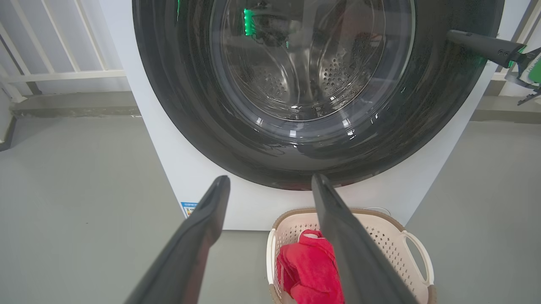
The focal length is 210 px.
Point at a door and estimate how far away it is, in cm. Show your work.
Pixel: (177, 105)
Edge pixels: (156, 95), (468, 95)
Span in pixels = 468 - 156 = 312 px
Real span ≈ 46.2 cm
Depth = focal length * real span / span in pixels = 210 * 46.2 / 312 = 31.1 cm
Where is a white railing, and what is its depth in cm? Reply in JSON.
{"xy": [50, 63], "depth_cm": 104.3}
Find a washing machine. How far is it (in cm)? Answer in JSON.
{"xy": [261, 206], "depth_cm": 51.4}
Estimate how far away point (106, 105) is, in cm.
112.1
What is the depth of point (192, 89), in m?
0.332
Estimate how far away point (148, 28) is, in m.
0.265
